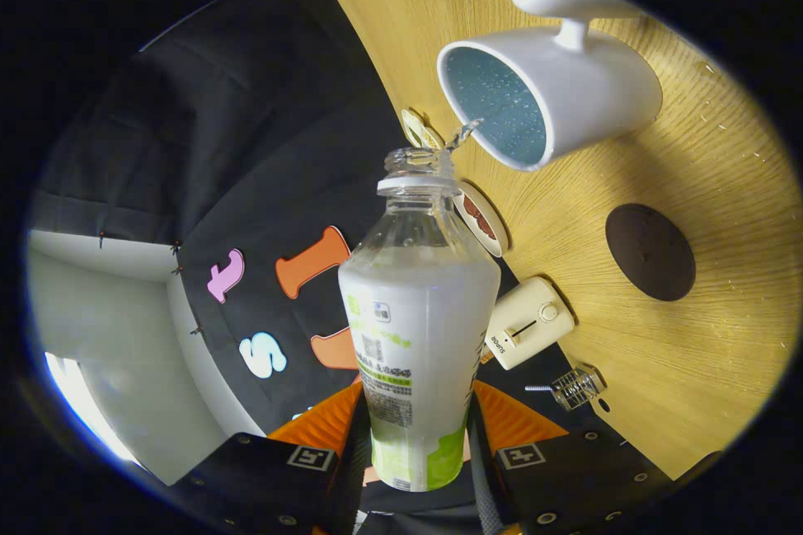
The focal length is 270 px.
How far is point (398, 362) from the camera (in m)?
0.09
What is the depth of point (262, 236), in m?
0.87
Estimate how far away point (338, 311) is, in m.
0.77
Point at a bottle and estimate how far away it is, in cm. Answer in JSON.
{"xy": [420, 269], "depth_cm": 8.0}
